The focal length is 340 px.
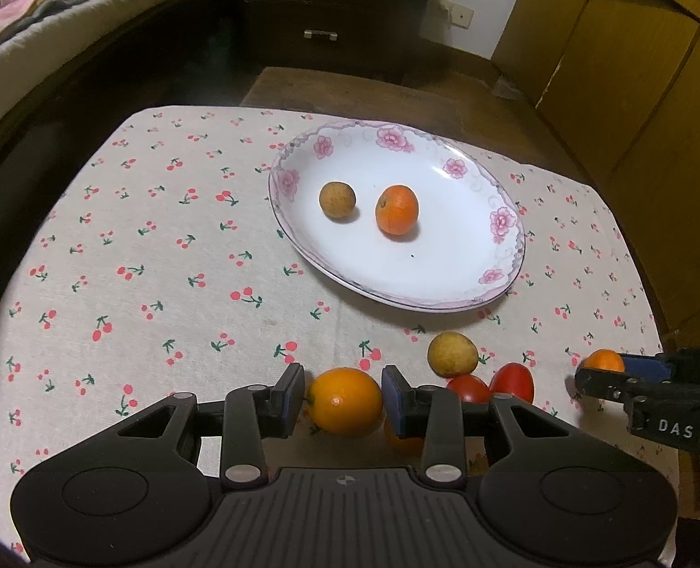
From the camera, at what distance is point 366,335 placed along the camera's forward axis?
0.664 ft

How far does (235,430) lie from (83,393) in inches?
5.57

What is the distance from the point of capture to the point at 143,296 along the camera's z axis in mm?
183

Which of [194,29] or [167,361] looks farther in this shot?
[194,29]

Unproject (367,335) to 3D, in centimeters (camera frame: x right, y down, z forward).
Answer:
(1.1, 3.1, 20.3)

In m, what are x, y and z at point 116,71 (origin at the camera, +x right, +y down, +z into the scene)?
(-0.309, -0.289, 0.307)

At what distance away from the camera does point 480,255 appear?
24.2 cm

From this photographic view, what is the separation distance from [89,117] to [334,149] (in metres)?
0.305

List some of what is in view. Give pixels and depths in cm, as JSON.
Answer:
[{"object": "small orange", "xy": [396, 209], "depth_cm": 22.1}, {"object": "cherry-print cloth", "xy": [164, 261], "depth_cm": 20.0}, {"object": "brown round fruit", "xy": [337, 201], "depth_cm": 22.7}, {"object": "yellow-orange fruit", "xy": [345, 401], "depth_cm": 13.7}, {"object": "dark drawer cabinet", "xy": [321, 34], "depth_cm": 78.8}]

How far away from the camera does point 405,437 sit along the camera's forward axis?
0.103m

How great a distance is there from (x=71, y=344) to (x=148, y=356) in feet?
0.189

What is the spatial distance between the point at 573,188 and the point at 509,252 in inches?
8.87

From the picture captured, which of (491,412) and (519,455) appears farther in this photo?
(491,412)

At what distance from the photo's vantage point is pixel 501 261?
0.737 ft

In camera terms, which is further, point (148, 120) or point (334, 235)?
point (148, 120)

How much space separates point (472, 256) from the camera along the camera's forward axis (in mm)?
244

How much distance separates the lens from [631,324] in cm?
25.4

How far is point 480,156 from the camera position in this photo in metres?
0.328
